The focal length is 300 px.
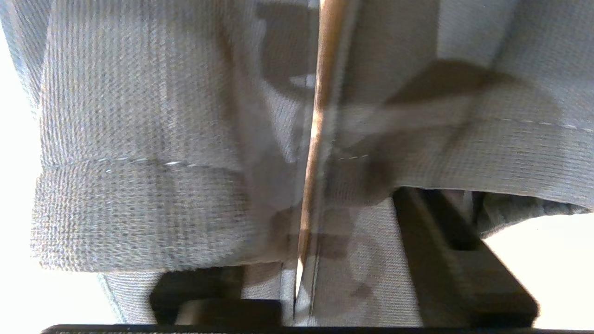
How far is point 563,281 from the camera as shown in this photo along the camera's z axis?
0.169 metres

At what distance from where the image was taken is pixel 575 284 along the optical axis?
0.171 metres
